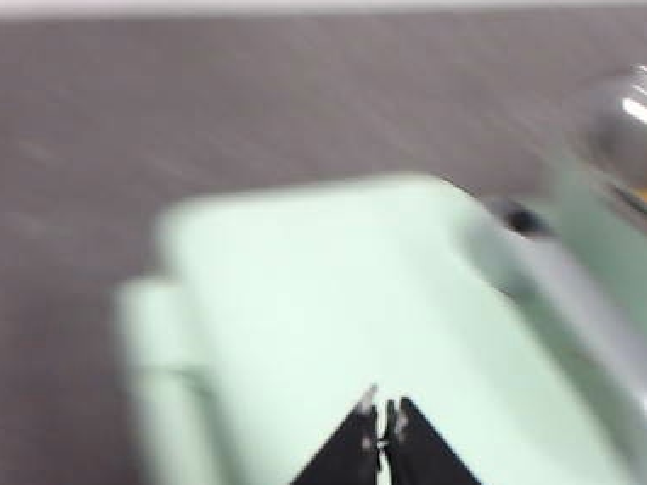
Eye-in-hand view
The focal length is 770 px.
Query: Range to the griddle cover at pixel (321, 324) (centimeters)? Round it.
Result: 32 cm
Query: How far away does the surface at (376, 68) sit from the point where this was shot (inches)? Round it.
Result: 26 in
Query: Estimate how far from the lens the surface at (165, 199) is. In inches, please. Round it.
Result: 20 in
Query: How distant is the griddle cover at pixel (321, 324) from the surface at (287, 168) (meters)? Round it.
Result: 0.25 m
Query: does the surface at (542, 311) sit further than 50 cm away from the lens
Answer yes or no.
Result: No
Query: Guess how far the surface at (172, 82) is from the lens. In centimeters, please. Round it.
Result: 61 cm
